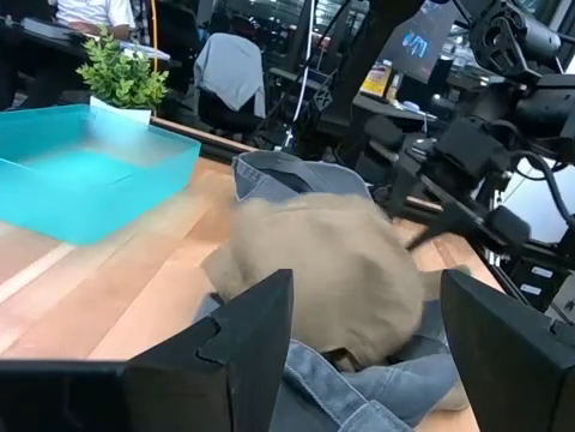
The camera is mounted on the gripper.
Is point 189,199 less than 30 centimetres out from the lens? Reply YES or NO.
NO
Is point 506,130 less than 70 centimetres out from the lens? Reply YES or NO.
YES
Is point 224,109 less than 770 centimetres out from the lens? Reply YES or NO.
YES
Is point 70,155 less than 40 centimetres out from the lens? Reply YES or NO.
NO
